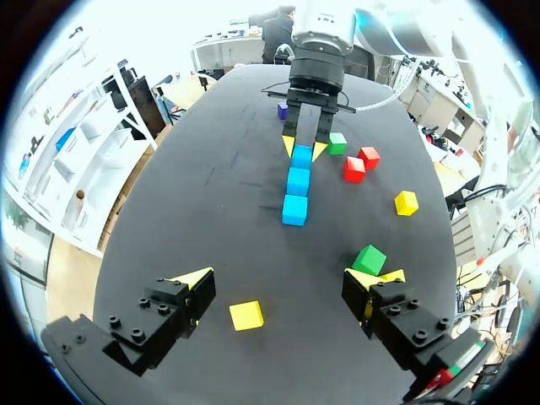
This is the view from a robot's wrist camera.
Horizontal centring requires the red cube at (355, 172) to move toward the left.
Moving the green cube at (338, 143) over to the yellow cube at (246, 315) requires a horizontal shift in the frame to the left.
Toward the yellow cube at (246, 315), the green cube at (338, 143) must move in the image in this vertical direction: down.
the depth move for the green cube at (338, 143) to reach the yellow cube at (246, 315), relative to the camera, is closer
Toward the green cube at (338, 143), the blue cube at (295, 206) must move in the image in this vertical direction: up.
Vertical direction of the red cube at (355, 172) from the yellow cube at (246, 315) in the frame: up
